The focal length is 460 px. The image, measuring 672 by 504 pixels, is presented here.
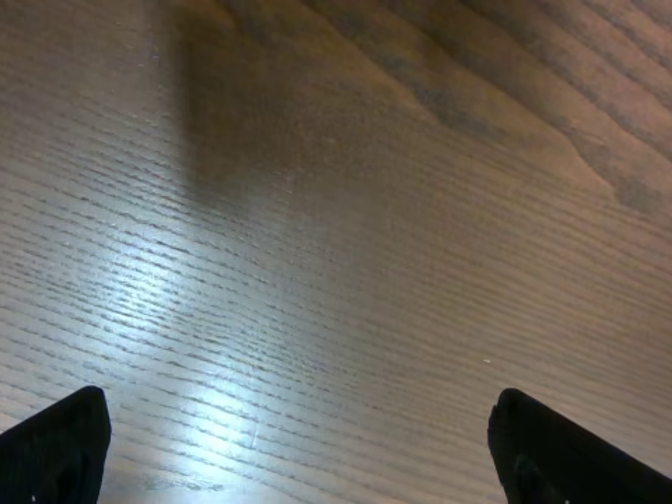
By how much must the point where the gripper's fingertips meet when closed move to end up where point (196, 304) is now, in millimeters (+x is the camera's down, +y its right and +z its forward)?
(-13, -46, 81)

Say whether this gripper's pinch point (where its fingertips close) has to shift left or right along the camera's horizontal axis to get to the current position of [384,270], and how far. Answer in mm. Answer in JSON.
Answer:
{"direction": "right", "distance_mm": 28}

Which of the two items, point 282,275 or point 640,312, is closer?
point 282,275

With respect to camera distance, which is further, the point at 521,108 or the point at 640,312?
the point at 640,312

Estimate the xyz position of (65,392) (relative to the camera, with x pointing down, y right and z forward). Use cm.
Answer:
(5.8, -11.1, 17.6)

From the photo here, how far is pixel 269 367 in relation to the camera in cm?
19.0

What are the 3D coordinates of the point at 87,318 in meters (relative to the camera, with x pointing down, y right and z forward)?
(0.026, -0.097, 0.168)

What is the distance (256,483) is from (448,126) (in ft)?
0.577

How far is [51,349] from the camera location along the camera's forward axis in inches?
6.67

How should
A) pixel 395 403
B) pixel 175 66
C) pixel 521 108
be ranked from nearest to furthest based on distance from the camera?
pixel 175 66
pixel 521 108
pixel 395 403

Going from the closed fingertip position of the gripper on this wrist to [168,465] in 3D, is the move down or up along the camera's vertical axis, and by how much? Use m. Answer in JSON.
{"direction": "down", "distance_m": 0.062}

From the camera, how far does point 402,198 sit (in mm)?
177

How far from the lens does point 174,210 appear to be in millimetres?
162

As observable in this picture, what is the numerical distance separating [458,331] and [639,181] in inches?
3.71

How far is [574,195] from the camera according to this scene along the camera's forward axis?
0.627ft

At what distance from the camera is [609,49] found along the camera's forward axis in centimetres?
17.5

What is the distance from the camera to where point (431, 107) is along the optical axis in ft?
0.554

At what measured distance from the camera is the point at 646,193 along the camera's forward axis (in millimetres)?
197

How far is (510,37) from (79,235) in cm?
17.1

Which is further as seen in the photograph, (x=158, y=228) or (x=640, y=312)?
(x=640, y=312)

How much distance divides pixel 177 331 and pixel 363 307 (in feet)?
0.249

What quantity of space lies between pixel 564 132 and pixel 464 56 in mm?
51

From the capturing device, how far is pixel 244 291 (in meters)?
0.177

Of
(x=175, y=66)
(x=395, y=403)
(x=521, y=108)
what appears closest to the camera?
(x=175, y=66)

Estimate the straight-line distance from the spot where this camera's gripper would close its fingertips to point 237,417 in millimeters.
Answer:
112

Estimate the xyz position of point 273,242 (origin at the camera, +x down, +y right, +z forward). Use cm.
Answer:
(-0.3, -2.4, 17.3)

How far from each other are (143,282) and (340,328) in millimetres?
81
